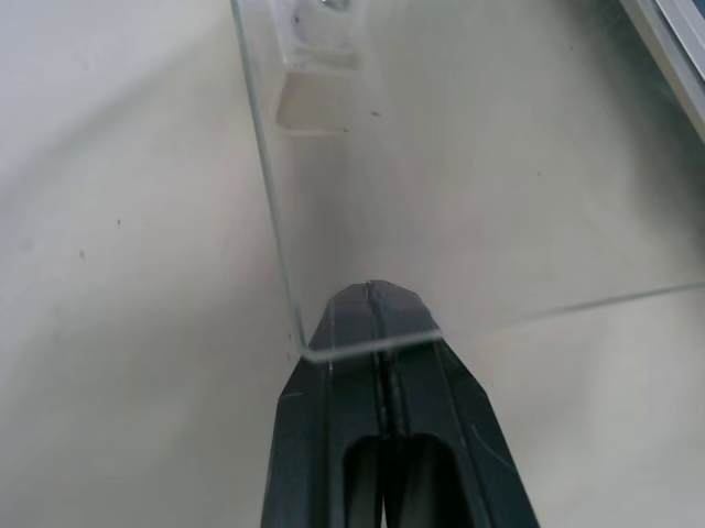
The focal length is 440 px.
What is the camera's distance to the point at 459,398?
0.064m

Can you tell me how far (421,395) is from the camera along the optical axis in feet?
0.208

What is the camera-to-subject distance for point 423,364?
0.068 m

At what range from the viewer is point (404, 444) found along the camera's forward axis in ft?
0.199

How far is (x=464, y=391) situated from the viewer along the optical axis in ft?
0.212

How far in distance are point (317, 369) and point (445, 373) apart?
0.065 feet

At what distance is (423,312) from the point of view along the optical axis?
0.255ft

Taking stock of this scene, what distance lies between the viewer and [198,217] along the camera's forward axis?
0.114 metres

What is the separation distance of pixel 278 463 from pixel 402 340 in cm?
2.7

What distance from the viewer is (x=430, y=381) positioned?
0.065 meters

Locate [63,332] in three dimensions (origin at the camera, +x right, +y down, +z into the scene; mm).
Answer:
(-64, 16, 98)

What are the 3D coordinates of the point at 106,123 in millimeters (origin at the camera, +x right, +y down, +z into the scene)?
(-66, -39, 118)

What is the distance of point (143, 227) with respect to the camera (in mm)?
111

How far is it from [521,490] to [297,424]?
0.099ft

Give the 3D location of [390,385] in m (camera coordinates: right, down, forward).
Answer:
(0.007, 0.018, 0.065)
